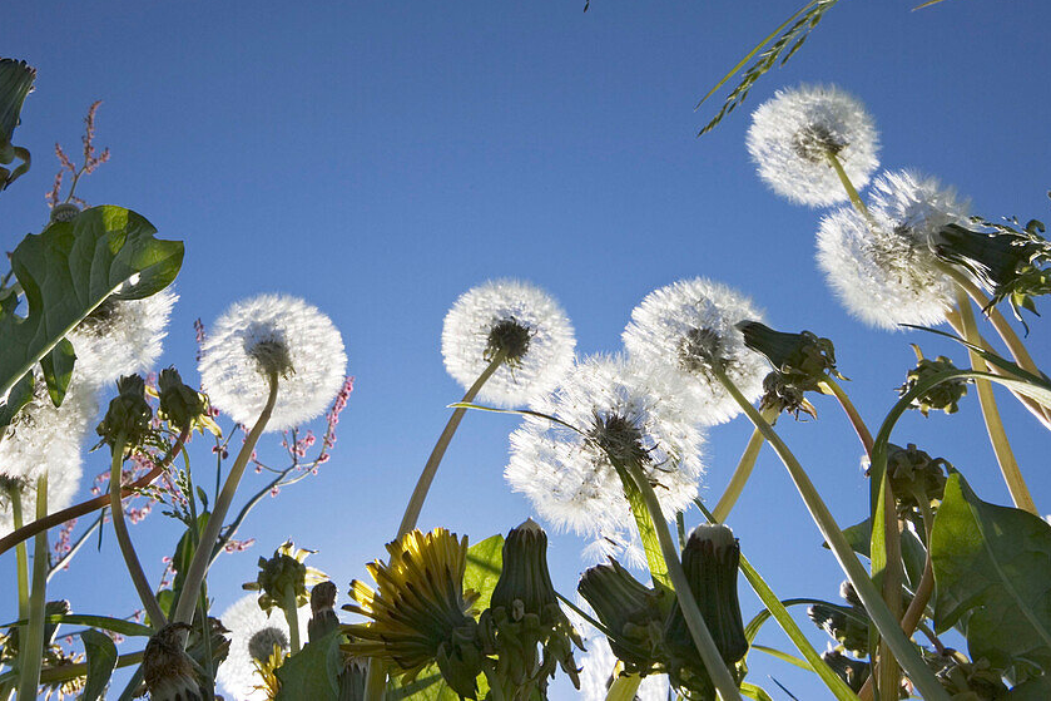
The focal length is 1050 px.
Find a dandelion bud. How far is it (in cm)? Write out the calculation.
Position in the image: (712, 593)
Edge pixels: (713, 526), (722, 658)
Span in the image = √((722 − 713)² + (658 − 526)²) = 132 px
Real span ≈ 2.9 cm
Distance = focal length × real span ÷ span in the image = 1050 × 2.9 ÷ 132 = 23.1 cm
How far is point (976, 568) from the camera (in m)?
0.207
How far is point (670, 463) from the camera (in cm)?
31.7
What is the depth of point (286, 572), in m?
0.326
